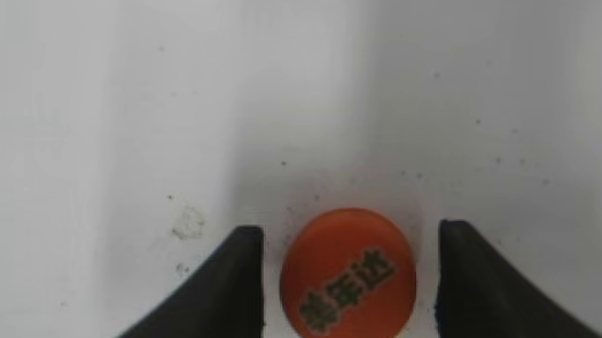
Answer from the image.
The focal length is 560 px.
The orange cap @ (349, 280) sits 10.8 cm from the camera.
